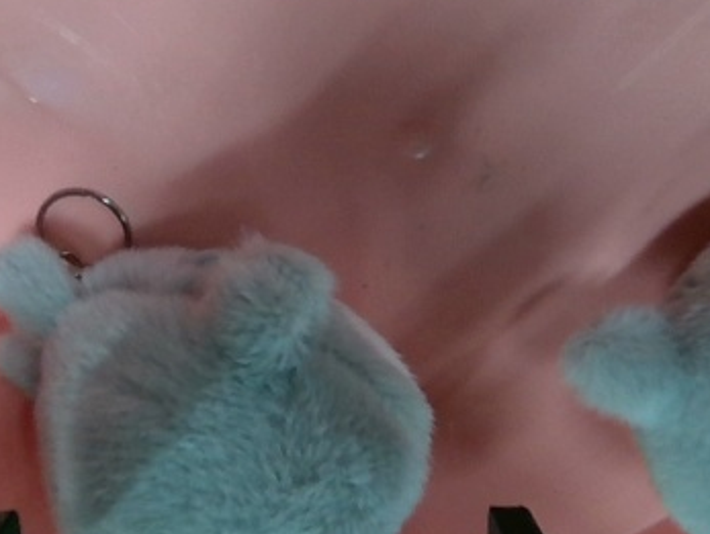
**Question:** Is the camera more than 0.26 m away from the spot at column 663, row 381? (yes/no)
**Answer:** No.

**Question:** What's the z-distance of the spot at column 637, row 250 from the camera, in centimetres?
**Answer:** 20.0 cm.

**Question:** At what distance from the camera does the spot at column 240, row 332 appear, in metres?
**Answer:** 0.140 m.

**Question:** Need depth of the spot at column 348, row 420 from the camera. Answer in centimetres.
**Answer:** 14.9 cm.

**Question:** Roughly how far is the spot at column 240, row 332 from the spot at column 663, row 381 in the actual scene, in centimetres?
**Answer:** 8.7 cm.

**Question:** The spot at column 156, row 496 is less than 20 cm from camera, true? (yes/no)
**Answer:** Yes.

